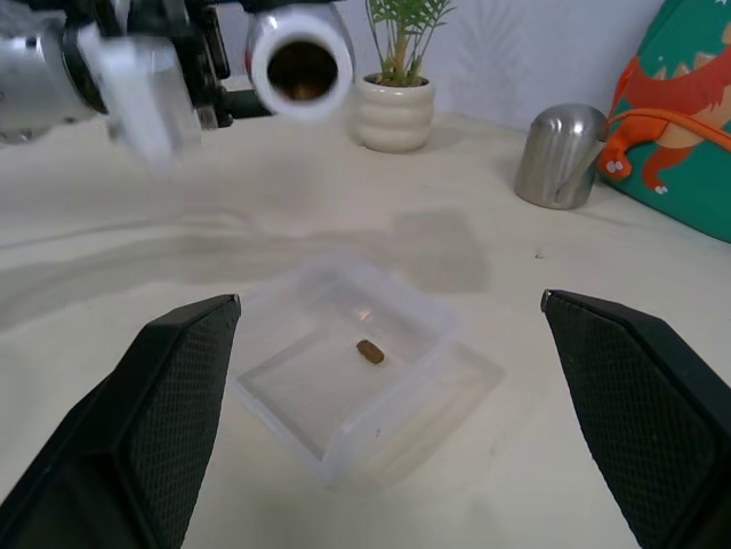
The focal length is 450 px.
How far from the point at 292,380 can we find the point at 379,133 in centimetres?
39.7

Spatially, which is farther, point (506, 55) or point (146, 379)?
point (506, 55)

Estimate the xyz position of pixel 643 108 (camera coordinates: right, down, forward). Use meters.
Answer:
(0.319, -0.183, 0.499)

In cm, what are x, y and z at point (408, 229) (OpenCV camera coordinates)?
(4.9, -4.2, 43.6)

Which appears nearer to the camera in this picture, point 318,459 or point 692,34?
point 318,459

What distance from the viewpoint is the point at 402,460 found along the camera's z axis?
0.239 metres

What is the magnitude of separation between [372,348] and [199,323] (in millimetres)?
224

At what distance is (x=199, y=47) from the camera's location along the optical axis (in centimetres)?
20.8

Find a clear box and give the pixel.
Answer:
(344, 395)

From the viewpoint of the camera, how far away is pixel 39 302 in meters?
0.325

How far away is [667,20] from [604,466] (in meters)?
0.587

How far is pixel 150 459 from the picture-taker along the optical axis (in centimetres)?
6.1

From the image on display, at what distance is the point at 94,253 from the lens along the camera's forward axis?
378mm

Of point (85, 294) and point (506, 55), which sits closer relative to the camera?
point (85, 294)

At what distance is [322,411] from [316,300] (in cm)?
9.9

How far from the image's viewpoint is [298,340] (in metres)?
0.307

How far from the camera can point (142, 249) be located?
0.385 meters

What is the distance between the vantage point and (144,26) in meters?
0.190
